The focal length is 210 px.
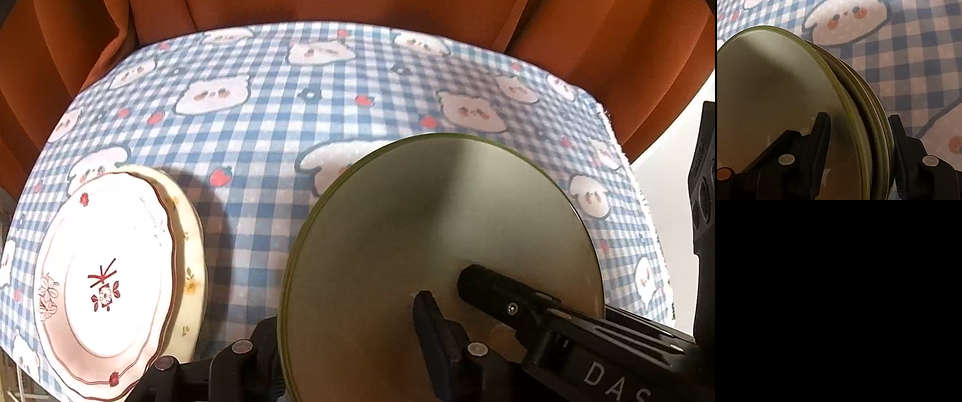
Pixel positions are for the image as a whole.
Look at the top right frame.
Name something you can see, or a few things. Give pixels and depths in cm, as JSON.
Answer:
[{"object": "green plates", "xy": [763, 103], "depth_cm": 13.5}]

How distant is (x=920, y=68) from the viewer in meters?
0.178

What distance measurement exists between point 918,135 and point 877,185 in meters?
0.100

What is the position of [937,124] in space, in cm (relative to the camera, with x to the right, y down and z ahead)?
(8.1, 2.3, 16.4)

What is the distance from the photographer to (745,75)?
12.4cm

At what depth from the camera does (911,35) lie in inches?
7.34

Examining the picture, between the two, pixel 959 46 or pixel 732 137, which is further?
pixel 959 46

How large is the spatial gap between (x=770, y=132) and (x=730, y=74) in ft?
0.157

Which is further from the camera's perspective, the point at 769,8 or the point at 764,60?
the point at 769,8

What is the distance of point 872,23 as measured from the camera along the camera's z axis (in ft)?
0.686

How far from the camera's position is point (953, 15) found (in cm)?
16.7

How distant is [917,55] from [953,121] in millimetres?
69

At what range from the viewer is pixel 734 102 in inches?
5.21

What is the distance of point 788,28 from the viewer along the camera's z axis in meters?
0.274

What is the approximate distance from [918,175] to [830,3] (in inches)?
9.08

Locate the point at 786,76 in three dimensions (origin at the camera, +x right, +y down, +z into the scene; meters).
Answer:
(-0.031, -0.013, 0.122)

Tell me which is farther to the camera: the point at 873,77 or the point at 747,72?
the point at 873,77

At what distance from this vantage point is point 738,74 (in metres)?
0.123
